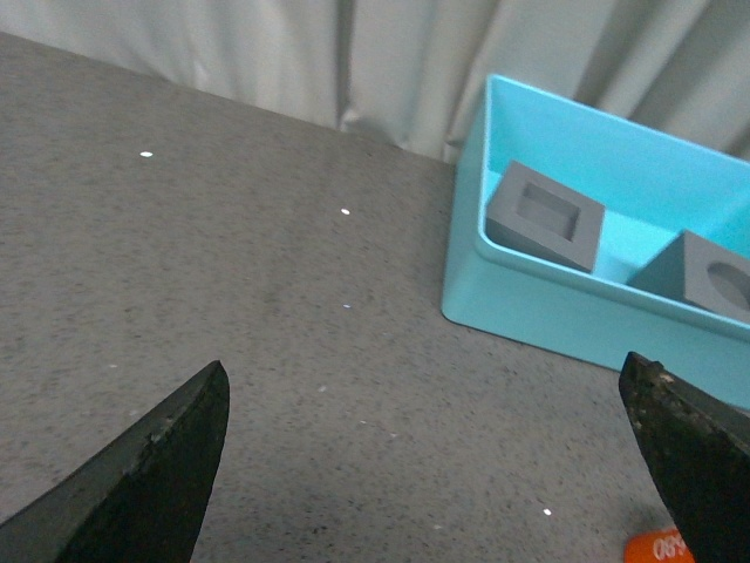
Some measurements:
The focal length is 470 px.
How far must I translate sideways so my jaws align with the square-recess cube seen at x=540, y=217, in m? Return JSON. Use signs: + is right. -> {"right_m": 0.122}
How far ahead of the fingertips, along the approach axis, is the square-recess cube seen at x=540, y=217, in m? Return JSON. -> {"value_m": 0.270}
